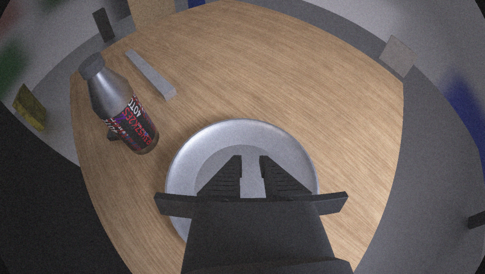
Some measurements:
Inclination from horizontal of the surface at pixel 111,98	65 degrees
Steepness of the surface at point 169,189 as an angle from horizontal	42 degrees
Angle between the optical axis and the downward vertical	31 degrees
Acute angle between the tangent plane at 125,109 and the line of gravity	1 degree
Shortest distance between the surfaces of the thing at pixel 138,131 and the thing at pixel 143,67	5.5 cm
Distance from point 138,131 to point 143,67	21.8 cm
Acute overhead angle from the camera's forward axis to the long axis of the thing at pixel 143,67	50 degrees
